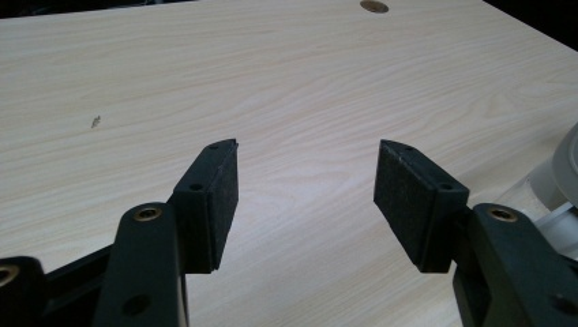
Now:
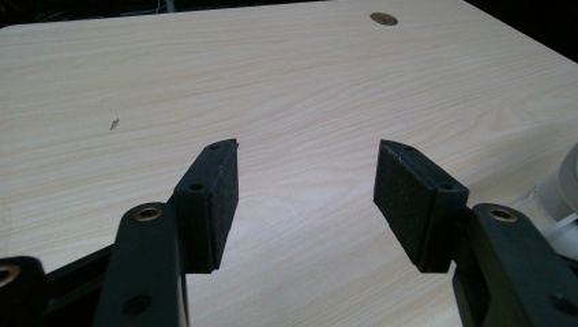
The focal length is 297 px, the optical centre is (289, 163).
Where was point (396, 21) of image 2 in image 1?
[386, 8]
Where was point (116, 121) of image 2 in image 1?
[97, 119]
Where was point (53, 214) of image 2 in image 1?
[32, 217]
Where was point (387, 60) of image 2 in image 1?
[378, 49]
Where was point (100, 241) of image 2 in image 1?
[82, 244]
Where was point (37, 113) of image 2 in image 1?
[13, 112]
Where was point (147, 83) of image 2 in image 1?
[130, 78]
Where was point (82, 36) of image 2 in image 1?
[61, 30]
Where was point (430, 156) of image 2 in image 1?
[422, 145]
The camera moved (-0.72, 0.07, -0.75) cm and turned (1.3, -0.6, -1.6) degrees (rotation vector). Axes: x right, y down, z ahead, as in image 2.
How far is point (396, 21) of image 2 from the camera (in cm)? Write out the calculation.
Same point in image 1: (386, 8)
Lens distortion: small
Corrected for the turn = (386, 8) rotated by (-1.3, 0.6, 1.6) degrees = (392, 19)
Disparity in x = 392 - 396 = -4 px, too small to triangulate
Depth ~ 51.1 cm
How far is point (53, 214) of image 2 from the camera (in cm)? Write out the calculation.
Same point in image 1: (32, 217)
Lens distortion: small
Corrected for the turn = (32, 217) rotated by (-1.3, 0.6, 1.6) degrees = (35, 216)
Disparity in x = 35 - 53 = -18 px
Pixels from centre = 35 - 289 = -254 px
Depth = (focal length * move right - pixels from centre * move ahead) / disparity = (297 * (-0.72) - (-254) * (-0.75)) / (-18) = (-213.84 - 190.5) / (-18) = -404.34 / (-18) = 22.5 cm
